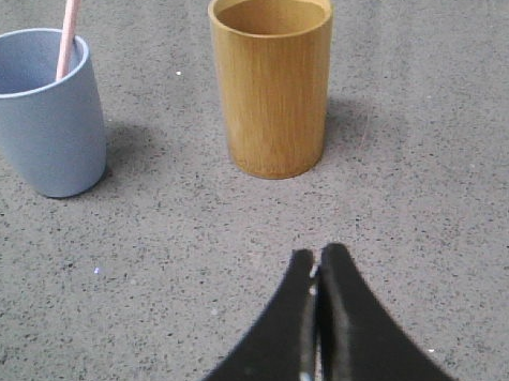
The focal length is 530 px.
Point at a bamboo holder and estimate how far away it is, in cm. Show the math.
Location: (270, 24)
Edges: (218, 79), (327, 79)
Apparent size = 327 - 218 = 109 px
True size ~ 7.6 cm
Depth = focal length * true size / apparent size = 530 * 7.6 / 109 = 37.0 cm
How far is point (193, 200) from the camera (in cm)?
39.2
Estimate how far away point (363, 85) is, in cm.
51.2
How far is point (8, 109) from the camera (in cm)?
31.5
